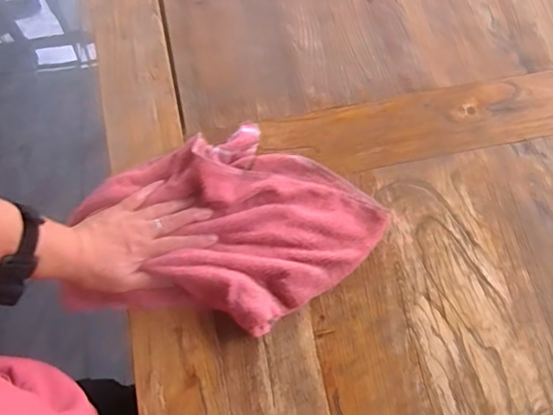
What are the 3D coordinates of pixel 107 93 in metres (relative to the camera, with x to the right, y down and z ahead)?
(-0.248, -0.167, 0.739)

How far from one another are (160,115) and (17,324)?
3.183 ft

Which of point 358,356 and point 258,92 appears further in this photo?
point 258,92

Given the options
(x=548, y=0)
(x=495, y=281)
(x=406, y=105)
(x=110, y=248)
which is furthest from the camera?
(x=548, y=0)

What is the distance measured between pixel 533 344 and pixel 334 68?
0.47 meters

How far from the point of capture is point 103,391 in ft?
4.08

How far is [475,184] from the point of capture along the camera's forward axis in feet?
2.32

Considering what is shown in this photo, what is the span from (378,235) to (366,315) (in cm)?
10.6

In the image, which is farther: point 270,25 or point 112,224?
point 270,25

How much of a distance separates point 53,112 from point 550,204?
4.985 ft

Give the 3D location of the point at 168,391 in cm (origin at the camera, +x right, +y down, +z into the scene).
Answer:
(-13.0, 22.2, 60.5)

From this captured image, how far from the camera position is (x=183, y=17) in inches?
31.17

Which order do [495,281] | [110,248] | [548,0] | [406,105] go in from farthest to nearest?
[548,0] → [406,105] → [495,281] → [110,248]

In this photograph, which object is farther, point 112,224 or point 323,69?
point 323,69

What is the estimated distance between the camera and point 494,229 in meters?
0.69

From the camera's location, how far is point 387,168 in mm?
713

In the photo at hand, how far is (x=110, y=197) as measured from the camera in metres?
0.66

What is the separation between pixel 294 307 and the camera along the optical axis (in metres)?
0.64

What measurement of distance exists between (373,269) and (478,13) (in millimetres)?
465

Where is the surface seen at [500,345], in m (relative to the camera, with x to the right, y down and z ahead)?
(0.286, 0.176, 0.639)

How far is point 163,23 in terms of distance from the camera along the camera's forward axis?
79.0 cm

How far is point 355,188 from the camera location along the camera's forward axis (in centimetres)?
69.7

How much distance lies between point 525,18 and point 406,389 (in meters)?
0.62
